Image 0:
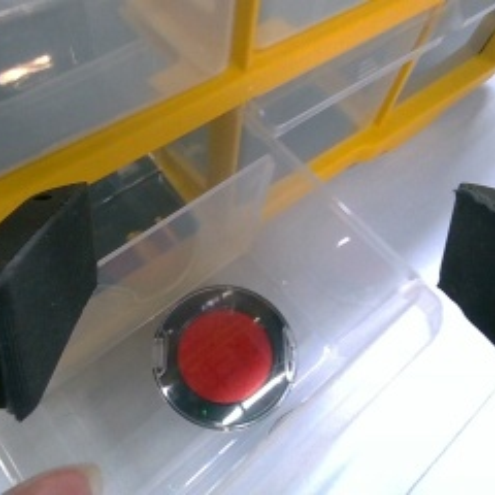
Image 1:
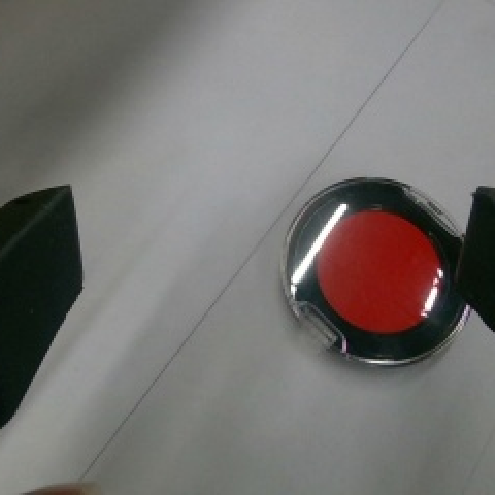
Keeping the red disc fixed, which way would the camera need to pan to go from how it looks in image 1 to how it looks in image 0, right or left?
right
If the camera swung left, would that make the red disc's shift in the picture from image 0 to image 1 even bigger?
yes
